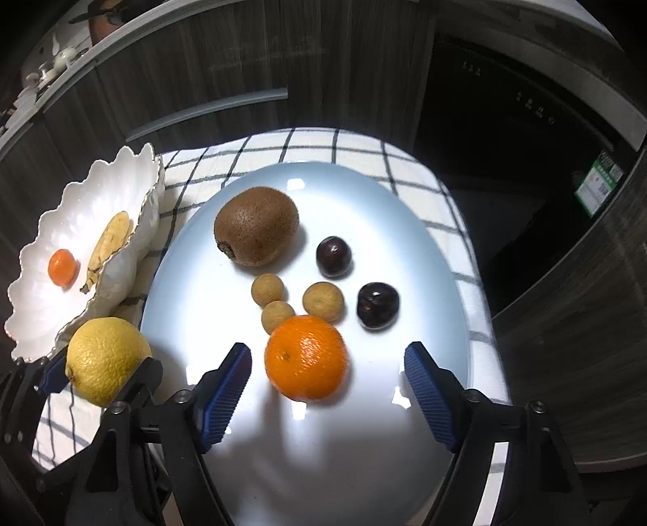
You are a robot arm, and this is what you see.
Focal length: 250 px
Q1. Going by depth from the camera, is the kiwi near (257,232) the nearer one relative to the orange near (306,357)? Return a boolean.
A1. false

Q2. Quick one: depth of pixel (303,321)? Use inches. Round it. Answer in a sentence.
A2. Pixel (303,321) sits 5 in from the camera.

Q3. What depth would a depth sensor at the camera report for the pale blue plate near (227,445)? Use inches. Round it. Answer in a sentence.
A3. The camera sees the pale blue plate near (227,445) at a depth of 5 in.

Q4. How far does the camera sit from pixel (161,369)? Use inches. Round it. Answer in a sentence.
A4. From the viewpoint of this photo, pixel (161,369) is 4 in away.

